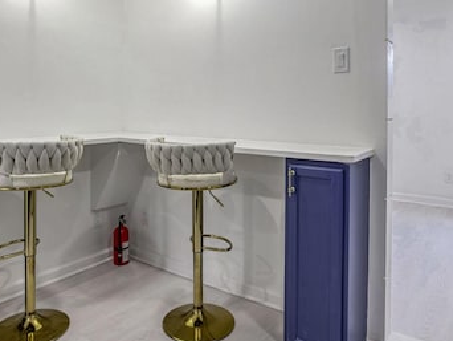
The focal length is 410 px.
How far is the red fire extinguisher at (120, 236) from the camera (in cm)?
300.2
